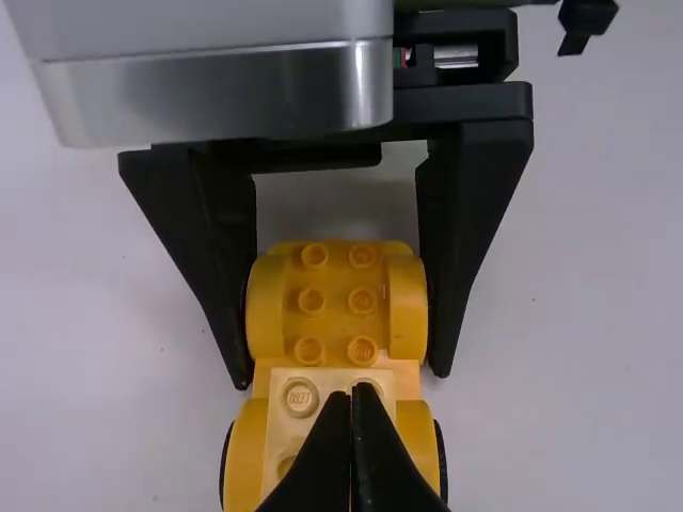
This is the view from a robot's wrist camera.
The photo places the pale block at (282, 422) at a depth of 11 centimeters.
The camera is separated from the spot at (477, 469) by 13 centimeters.
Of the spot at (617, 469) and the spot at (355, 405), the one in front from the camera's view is the spot at (355, 405).
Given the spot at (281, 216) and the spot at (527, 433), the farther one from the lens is the spot at (281, 216).
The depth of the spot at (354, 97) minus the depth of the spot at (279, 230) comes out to -13 centimeters.
